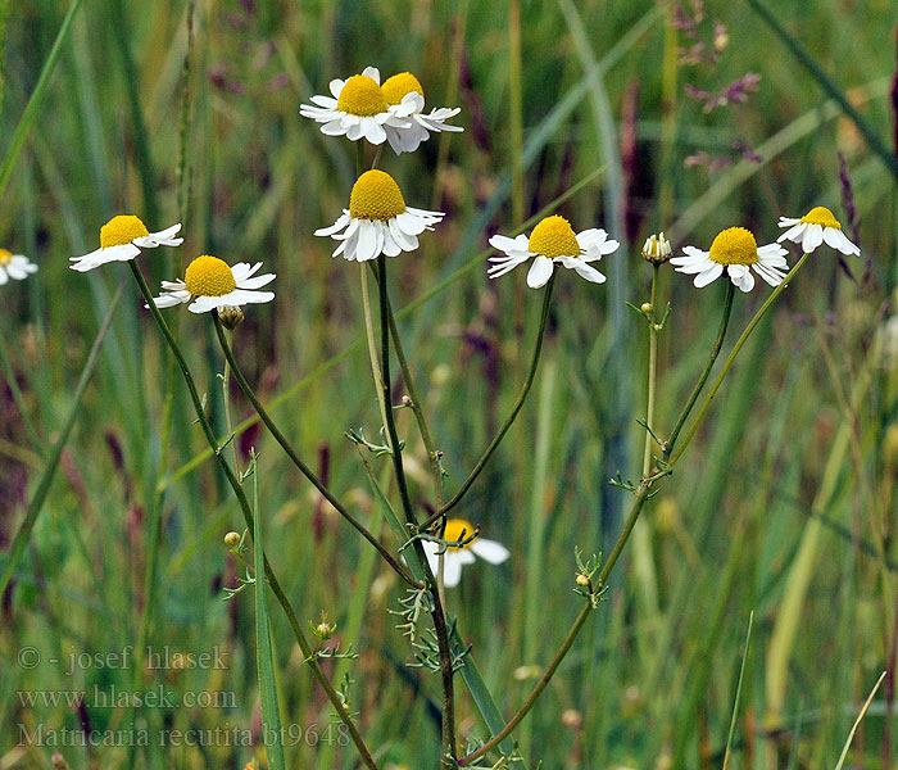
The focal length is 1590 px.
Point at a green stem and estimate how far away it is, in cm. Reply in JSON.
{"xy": [417, 543], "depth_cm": 26.1}
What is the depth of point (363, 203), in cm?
25.2
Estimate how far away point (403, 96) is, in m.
0.267
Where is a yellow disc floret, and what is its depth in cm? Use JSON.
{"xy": [376, 196], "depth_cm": 25.2}
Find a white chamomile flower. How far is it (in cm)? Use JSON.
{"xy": [552, 252], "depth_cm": 25.8}
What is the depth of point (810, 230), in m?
0.268
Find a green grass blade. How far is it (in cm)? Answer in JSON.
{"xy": [484, 701], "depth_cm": 27.9}
